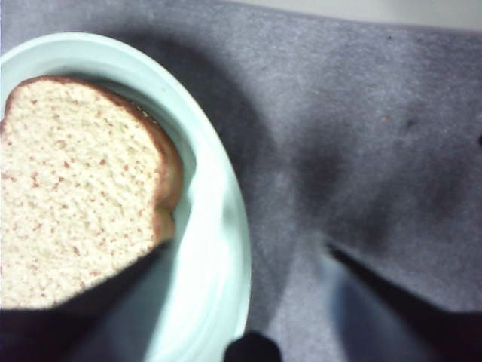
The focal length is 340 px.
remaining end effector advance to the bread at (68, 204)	1.3 inches
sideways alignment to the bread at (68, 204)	3.3 inches left
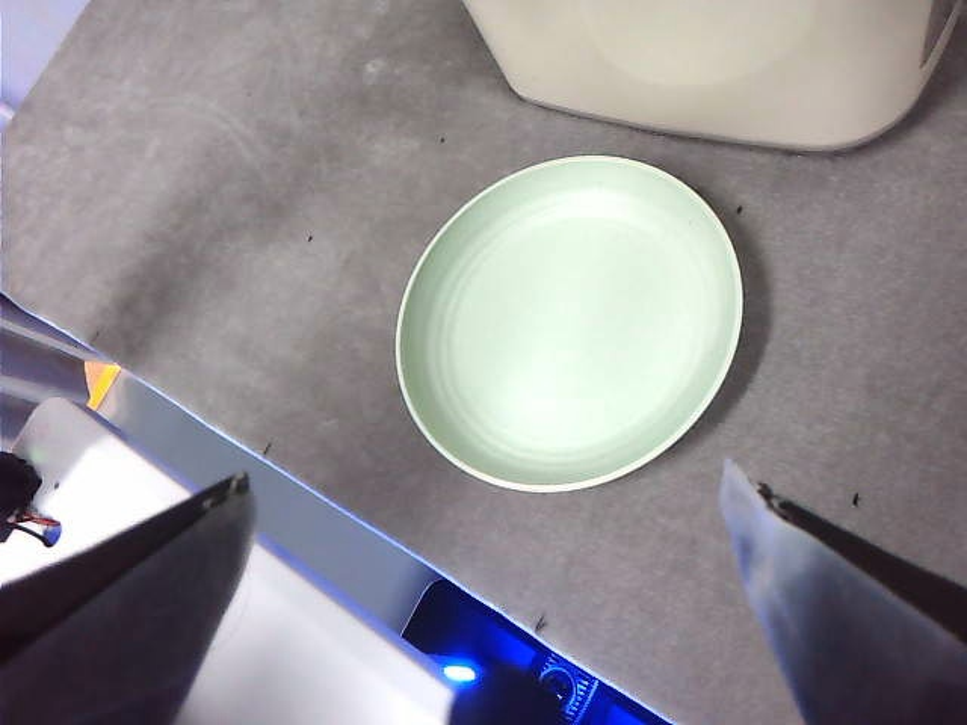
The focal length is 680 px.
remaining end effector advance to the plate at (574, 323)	10.3 inches
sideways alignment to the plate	1.8 inches right
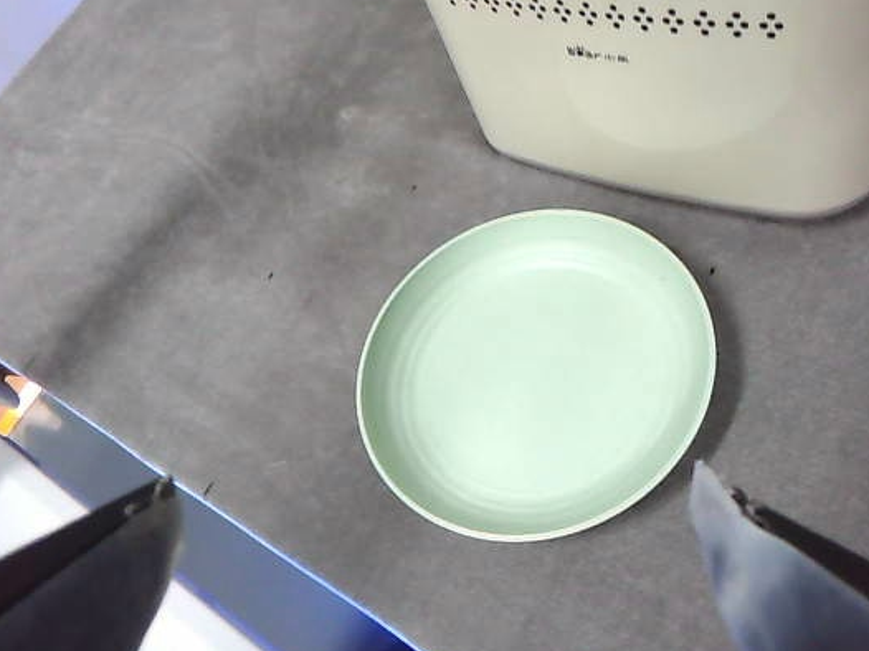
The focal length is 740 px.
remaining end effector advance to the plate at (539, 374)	10.9 inches
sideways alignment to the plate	2.2 inches right
